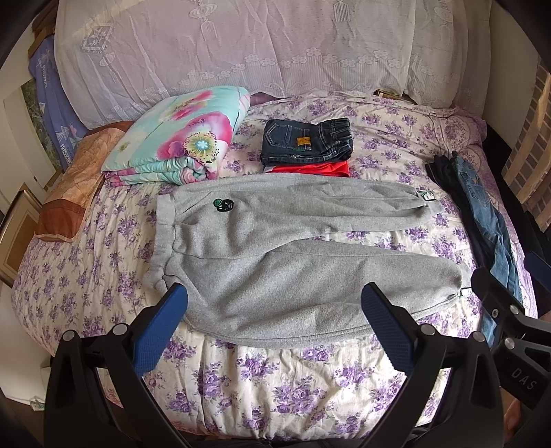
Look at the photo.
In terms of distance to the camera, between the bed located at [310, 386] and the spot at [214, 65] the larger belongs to the spot at [214, 65].
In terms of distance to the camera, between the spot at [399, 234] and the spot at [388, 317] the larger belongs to the spot at [399, 234].
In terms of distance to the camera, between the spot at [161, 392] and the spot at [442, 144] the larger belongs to the spot at [442, 144].
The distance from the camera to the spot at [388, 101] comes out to 21.9 inches.
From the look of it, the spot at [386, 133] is 22.6 inches from the camera.
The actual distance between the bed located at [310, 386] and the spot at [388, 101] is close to 32.0 inches.
